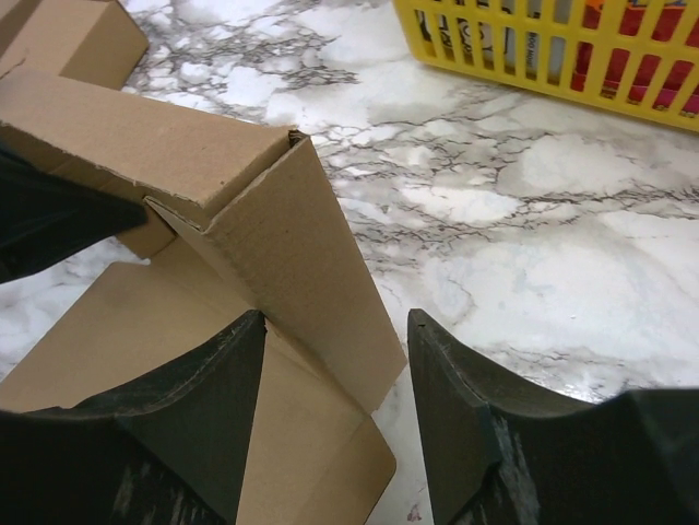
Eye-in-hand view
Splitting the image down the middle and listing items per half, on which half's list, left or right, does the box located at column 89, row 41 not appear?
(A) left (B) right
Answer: B
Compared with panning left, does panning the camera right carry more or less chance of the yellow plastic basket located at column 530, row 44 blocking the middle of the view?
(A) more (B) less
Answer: A
